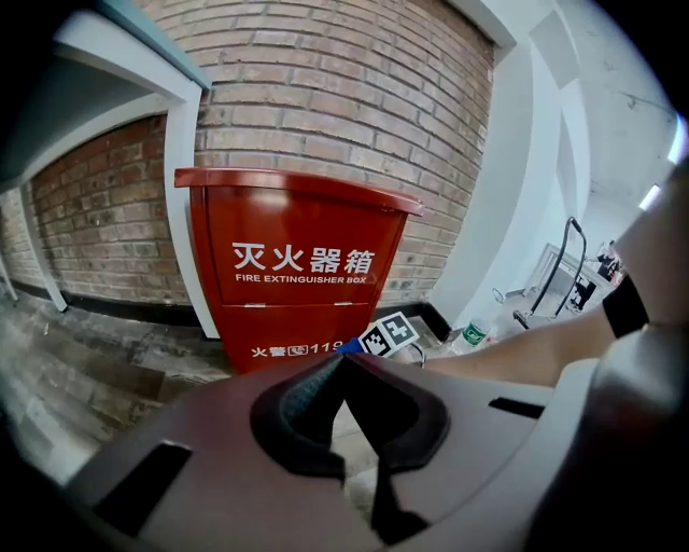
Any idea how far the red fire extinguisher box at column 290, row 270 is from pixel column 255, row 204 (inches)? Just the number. 4.4
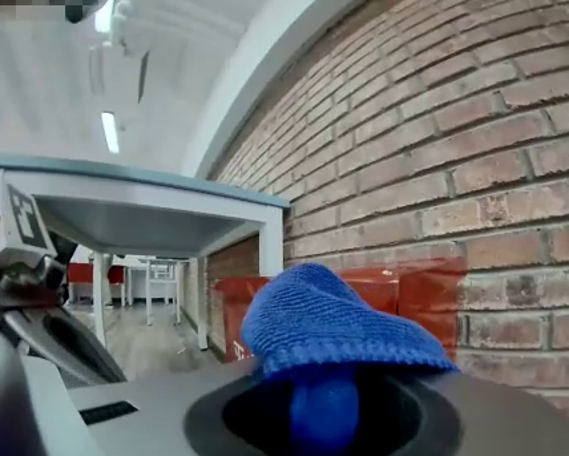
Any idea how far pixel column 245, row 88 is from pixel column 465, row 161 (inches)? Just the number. 41.9
